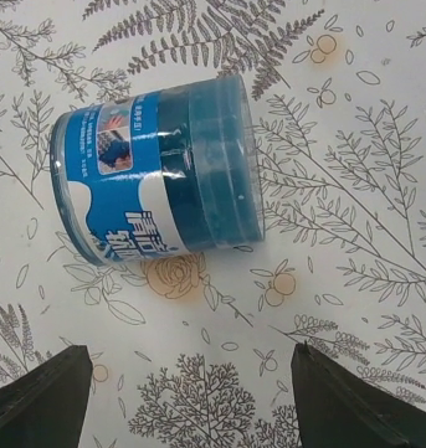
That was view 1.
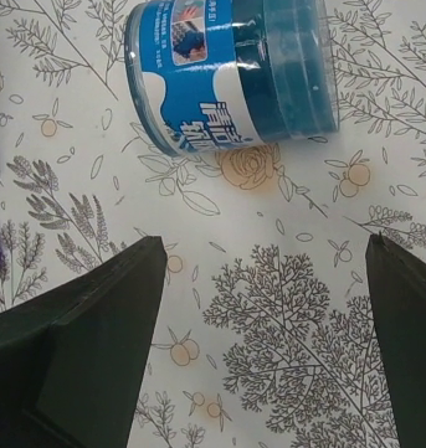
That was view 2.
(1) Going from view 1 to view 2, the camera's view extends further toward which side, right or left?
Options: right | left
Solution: left
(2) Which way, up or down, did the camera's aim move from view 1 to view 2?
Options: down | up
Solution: down
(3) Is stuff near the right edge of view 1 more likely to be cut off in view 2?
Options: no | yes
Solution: yes
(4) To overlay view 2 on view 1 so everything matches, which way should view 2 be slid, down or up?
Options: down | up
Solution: down
